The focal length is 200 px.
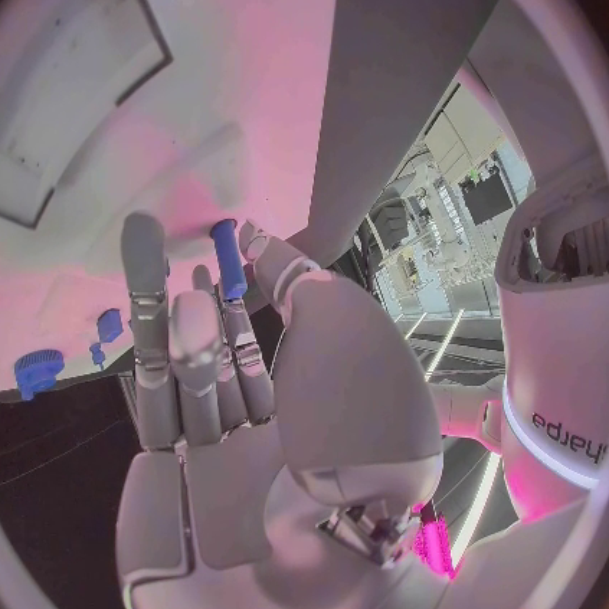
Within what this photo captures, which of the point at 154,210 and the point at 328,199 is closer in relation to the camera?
the point at 154,210

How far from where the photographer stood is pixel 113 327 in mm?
110

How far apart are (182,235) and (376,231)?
2.090 metres

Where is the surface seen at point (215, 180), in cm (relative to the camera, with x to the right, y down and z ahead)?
(-5.0, -5.7, 9.5)

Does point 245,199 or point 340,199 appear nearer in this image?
point 245,199

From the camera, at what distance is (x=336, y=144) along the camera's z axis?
0.442 feet

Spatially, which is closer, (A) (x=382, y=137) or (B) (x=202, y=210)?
(B) (x=202, y=210)

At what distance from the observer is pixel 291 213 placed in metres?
0.195

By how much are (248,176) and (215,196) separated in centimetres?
2.3

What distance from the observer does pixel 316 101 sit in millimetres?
88

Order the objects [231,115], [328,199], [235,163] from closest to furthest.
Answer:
[231,115], [235,163], [328,199]

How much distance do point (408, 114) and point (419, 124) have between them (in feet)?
0.124

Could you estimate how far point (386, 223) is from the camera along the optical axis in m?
1.802

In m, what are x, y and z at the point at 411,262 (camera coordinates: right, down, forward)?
(1.898, -0.591, 3.173)

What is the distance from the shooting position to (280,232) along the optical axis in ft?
0.711

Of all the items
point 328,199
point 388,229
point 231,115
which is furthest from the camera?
point 388,229

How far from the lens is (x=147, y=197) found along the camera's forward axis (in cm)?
7.1

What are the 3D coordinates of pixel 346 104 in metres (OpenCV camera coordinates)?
(0.030, -0.104, 0.101)

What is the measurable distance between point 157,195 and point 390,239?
2.079 m

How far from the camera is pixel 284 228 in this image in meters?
0.215

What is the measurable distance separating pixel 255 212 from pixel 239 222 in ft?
0.049

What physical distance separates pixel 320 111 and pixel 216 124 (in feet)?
0.210

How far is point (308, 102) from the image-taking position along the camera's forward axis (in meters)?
0.087
